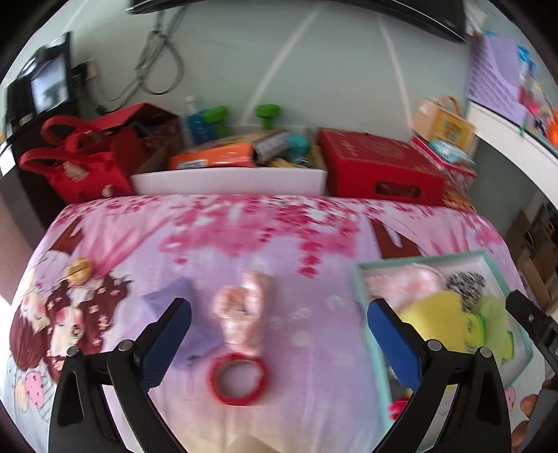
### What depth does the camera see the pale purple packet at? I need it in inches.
7.7 inches

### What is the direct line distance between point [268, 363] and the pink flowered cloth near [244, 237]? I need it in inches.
6.9 inches

